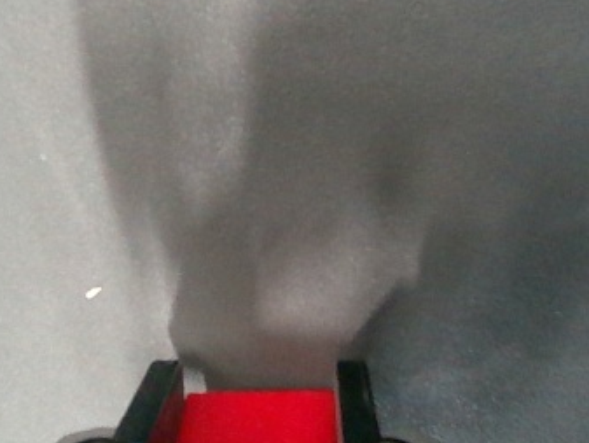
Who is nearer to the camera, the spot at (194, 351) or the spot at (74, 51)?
The spot at (74, 51)
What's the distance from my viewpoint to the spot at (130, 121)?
13.1 centimetres
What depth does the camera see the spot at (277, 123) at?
12.6 centimetres
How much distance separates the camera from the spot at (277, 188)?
13.3 centimetres
